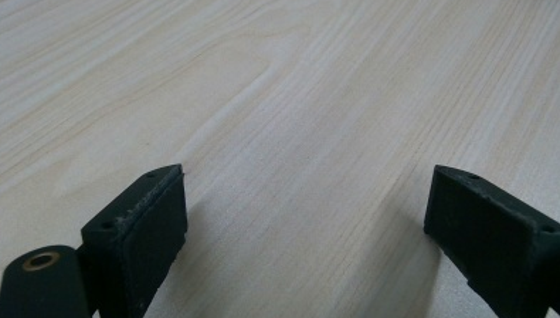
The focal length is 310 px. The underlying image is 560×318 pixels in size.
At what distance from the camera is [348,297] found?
0.307 feet

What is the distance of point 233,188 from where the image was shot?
0.362 ft

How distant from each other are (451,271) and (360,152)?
50 millimetres

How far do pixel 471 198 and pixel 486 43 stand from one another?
0.367 ft

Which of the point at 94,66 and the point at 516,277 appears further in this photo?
the point at 94,66

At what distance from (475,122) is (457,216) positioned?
0.212 feet

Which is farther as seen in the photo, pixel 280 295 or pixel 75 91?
pixel 75 91

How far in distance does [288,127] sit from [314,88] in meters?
0.023

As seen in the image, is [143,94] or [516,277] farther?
[143,94]

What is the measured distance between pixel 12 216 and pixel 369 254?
0.122 metres

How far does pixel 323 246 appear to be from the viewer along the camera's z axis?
0.101 m

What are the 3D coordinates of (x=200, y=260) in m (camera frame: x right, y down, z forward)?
(-0.026, 0.033, 0.098)

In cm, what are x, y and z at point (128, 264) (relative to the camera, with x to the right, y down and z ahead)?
(-3.0, 2.1, 6.1)

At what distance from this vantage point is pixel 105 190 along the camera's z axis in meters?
0.109

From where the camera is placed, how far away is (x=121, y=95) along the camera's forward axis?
13.0cm

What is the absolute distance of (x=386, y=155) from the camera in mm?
117

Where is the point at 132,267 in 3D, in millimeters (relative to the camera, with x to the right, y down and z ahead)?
(-30, 22, 62)

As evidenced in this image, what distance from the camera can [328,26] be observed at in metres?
0.151

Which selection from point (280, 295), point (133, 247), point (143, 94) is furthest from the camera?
point (143, 94)

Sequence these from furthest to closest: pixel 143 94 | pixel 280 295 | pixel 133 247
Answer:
pixel 143 94, pixel 280 295, pixel 133 247

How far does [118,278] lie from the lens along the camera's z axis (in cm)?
6.0

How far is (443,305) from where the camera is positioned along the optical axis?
0.092m
